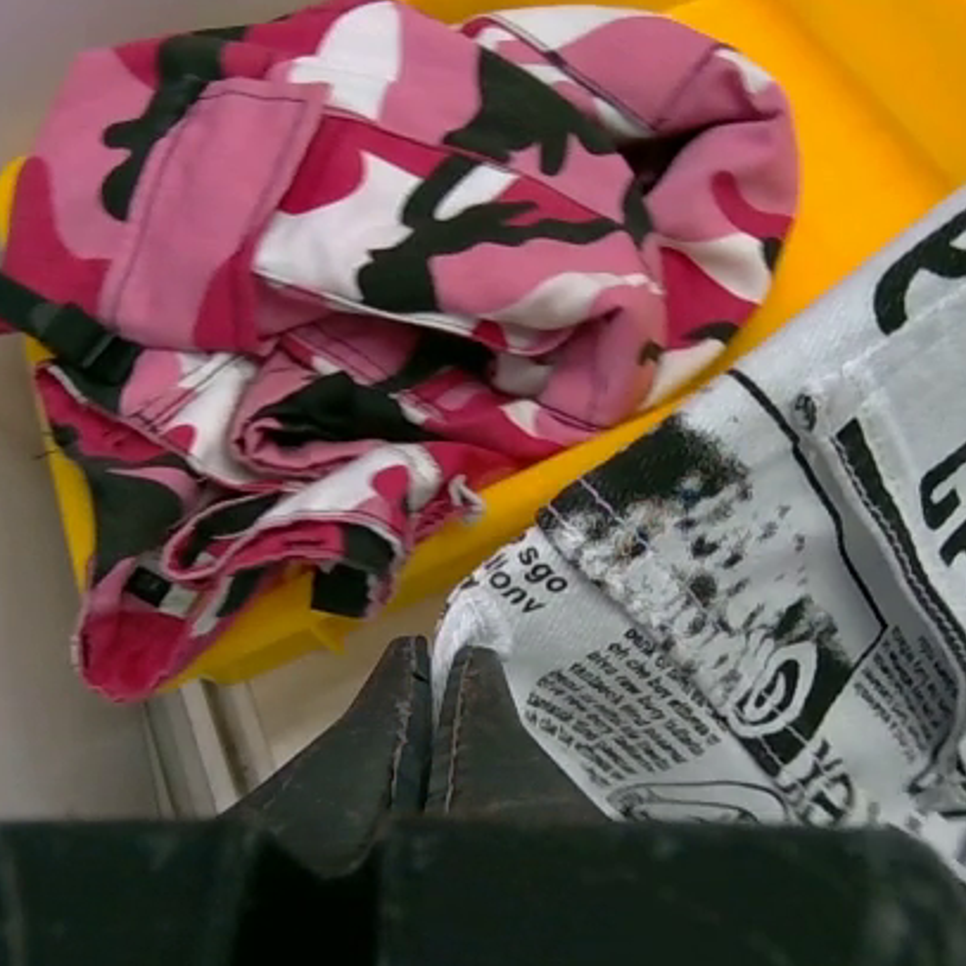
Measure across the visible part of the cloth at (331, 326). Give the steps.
Real size ~ 27.2 cm
Opposite edges: (38, 391), (787, 227)
Apparent size = sqrt((787 - 38)**2 + (391 - 227)**2) = 767 px
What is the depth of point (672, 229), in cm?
33.8
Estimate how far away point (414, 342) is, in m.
0.313
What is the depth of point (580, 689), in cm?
15.7
